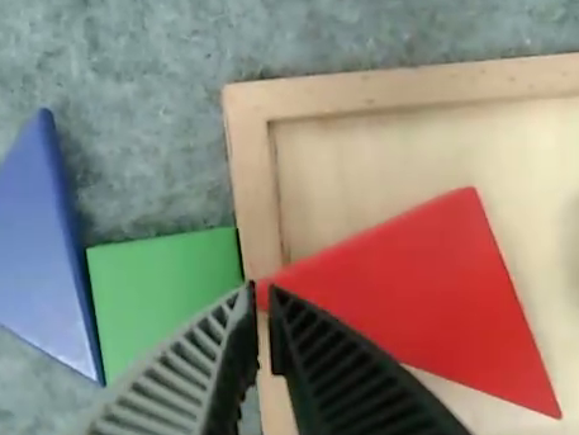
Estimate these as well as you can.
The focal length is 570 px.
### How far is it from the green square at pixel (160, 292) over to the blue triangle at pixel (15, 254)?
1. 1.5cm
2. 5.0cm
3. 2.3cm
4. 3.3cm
4

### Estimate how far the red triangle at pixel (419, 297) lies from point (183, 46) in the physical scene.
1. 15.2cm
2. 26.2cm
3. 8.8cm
3

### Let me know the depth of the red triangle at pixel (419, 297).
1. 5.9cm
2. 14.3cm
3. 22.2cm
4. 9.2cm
2

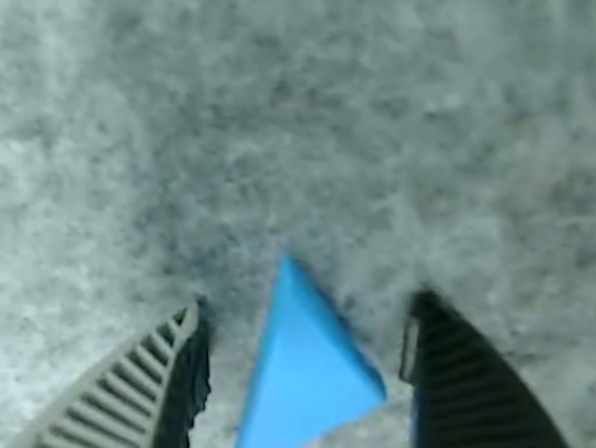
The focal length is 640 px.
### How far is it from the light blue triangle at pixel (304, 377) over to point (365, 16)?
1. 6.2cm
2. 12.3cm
1

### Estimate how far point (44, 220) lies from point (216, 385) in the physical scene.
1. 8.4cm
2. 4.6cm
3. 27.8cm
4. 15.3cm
2

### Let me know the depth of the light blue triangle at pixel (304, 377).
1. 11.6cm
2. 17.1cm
1

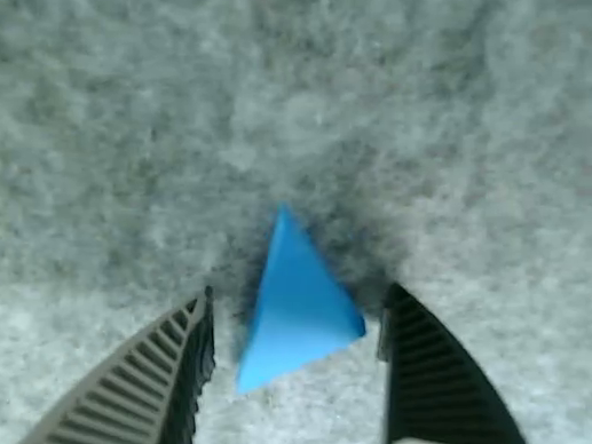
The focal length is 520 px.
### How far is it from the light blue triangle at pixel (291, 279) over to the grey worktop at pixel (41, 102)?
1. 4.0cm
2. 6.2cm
2

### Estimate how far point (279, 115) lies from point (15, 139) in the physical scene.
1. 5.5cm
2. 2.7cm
1

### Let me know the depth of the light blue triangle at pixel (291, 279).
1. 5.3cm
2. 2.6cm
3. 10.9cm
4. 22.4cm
3

